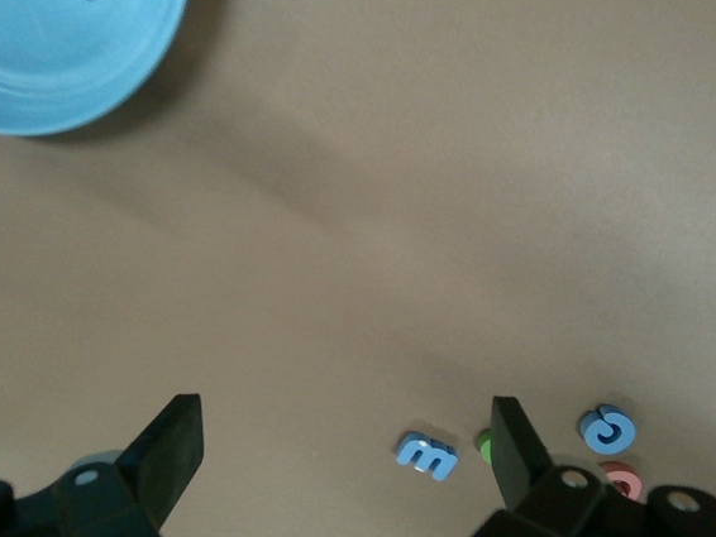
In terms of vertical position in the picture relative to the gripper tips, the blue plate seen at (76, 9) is further up.
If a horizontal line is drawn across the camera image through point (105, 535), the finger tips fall above it.
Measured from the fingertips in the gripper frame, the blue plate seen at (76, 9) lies 0.140 meters to the left, 0.170 meters up and 0.093 meters forward.
